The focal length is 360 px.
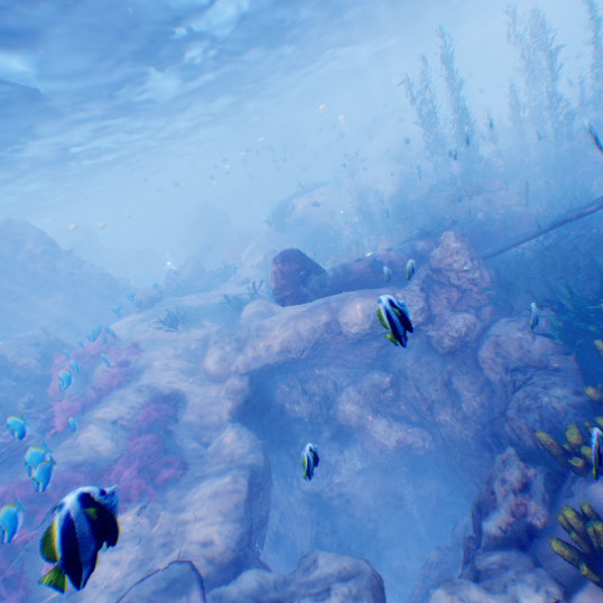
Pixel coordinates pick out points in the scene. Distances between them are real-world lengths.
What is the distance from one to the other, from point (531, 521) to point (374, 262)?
28.4ft

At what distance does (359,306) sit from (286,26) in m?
18.5

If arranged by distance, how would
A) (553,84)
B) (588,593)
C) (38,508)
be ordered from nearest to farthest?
1. (588,593)
2. (38,508)
3. (553,84)

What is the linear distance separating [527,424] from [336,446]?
839 centimetres

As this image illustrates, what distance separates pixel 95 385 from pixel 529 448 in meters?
14.6

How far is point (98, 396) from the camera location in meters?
13.1

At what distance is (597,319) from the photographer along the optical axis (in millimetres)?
7542

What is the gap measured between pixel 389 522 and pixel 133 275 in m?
36.1

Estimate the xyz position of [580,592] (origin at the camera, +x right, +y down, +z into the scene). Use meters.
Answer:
(3.22, 3.36, 4.00)

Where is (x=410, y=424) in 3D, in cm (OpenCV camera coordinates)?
(402, 453, 1300)

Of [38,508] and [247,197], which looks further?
[247,197]

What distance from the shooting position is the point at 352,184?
110 ft

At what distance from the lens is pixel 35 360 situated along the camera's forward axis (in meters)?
15.2

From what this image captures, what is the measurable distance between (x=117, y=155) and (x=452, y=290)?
32.9m

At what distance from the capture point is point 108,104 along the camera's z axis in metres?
20.5

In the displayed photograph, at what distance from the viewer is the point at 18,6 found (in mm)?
10523

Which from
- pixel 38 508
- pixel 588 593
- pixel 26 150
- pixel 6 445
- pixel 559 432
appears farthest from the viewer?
pixel 26 150

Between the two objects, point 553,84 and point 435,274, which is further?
point 553,84

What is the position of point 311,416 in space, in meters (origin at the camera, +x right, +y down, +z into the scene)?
(0.39, 4.67, 14.36)

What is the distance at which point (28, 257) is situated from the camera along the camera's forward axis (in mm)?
22045

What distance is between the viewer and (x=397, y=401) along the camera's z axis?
13263mm

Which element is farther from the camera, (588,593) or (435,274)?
(435,274)

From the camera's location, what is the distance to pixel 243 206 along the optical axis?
52497 millimetres
